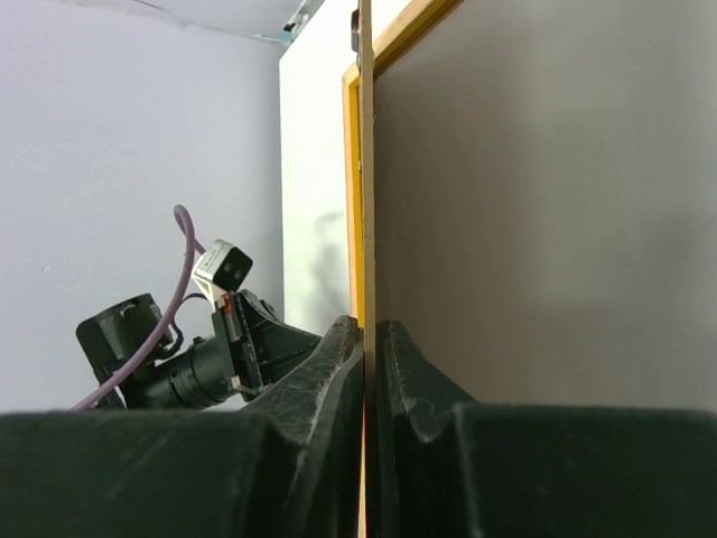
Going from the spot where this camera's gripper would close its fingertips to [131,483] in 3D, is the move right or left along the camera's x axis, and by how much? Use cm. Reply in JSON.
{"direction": "left", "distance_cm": 1.8}

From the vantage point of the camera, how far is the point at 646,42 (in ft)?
0.61

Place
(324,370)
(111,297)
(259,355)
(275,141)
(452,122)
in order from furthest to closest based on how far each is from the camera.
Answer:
(275,141) → (111,297) → (259,355) → (452,122) → (324,370)

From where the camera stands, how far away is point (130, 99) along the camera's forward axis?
63.7 cm

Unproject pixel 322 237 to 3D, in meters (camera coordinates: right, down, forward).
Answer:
(-0.040, -0.036, 0.550)

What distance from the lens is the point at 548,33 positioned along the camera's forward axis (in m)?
0.23

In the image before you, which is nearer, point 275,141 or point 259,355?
point 259,355

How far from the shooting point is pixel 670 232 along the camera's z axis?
17.5 centimetres

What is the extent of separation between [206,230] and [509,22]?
20.62 inches

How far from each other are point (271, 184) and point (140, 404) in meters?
0.37

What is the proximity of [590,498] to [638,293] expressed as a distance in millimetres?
181

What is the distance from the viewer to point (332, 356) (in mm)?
108

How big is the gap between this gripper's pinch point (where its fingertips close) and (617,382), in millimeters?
113

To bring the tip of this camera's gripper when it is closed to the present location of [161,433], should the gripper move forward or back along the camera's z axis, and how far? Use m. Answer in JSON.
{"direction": "back", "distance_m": 0.117}

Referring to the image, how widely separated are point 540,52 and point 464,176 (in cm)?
7.6

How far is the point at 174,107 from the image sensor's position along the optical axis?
2.160 ft

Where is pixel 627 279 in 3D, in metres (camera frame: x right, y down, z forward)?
(0.107, 0.004, 0.187)

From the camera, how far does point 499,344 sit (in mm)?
251

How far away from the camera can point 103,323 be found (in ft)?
1.46

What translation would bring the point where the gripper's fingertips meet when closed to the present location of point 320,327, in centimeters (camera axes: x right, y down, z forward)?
(-4.5, 4.8, 40.5)

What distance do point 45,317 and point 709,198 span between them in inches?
26.68

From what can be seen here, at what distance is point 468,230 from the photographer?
27.8 centimetres

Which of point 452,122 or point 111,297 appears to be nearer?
point 452,122

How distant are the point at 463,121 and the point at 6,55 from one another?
23.10 inches

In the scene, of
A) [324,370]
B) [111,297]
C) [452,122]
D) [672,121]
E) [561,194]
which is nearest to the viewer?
[324,370]

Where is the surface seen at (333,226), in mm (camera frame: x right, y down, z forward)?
(-26, -44, 515)

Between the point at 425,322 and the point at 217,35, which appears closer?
the point at 425,322
